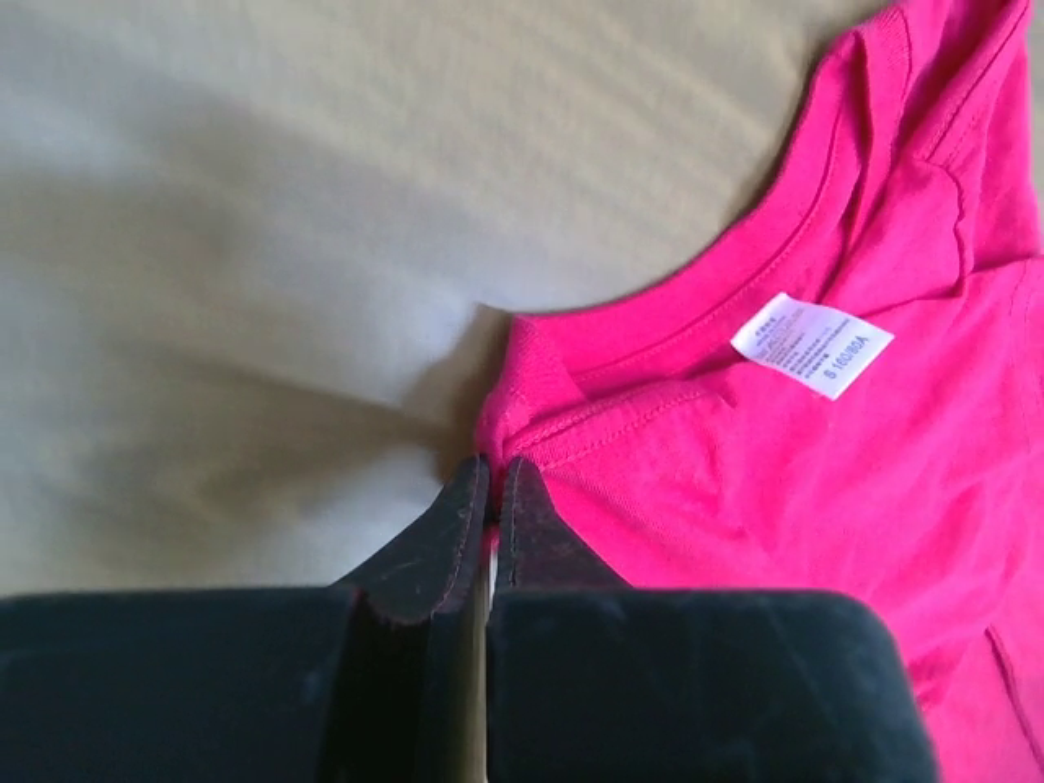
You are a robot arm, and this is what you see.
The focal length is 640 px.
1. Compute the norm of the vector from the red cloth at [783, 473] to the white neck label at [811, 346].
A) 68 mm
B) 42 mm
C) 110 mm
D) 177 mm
B
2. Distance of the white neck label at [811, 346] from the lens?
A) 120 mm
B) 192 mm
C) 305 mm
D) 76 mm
B
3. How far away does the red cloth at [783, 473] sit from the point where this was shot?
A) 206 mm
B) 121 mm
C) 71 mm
A
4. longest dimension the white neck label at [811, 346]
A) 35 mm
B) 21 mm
A
